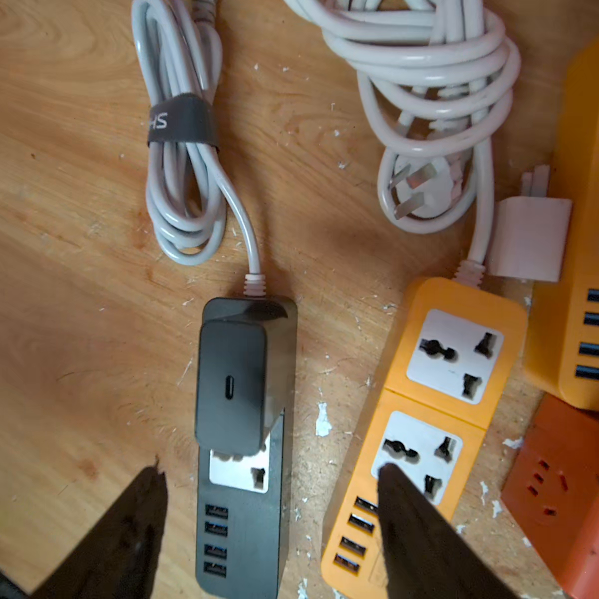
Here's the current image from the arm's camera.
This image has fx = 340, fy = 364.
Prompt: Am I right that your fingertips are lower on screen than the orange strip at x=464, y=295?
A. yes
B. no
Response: A. yes

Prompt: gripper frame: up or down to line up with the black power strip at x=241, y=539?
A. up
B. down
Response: B. down

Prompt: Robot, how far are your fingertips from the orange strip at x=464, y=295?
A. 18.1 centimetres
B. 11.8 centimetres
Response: B. 11.8 centimetres

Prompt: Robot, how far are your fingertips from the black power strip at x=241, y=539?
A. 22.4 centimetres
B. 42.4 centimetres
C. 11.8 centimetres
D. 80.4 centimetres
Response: C. 11.8 centimetres

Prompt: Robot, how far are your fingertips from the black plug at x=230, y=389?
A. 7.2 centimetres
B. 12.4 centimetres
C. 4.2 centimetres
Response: C. 4.2 centimetres

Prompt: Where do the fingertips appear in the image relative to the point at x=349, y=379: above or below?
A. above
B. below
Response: B. below

